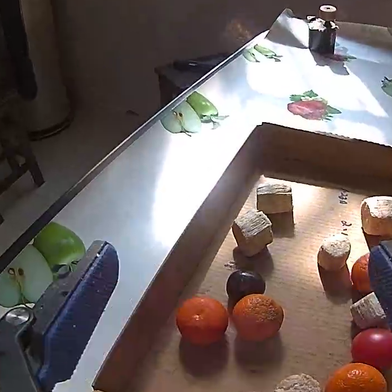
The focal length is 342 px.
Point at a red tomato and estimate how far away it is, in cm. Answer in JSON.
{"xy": [375, 348], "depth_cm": 16.8}
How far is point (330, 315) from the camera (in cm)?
21.5
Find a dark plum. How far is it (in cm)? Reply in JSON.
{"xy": [245, 283], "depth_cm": 22.0}
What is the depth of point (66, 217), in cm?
25.9
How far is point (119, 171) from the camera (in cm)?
31.5
